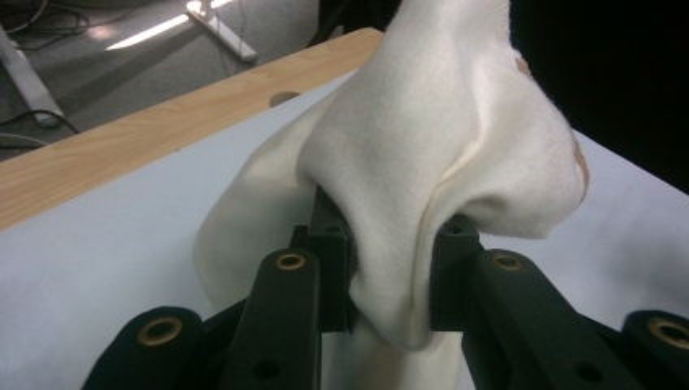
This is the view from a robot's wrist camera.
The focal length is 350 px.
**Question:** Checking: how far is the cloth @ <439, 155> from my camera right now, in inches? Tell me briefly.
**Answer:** Maybe 3 in.

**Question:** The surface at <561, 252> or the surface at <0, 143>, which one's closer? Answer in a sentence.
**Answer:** The surface at <561, 252> is nearer the lens.

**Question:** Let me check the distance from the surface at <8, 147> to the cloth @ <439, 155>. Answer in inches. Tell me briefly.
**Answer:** Estimated: 56 in.

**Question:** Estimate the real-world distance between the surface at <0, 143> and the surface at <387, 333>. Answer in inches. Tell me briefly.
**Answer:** Close to 58 in.

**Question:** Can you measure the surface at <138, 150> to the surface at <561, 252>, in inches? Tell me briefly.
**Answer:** ~17 in

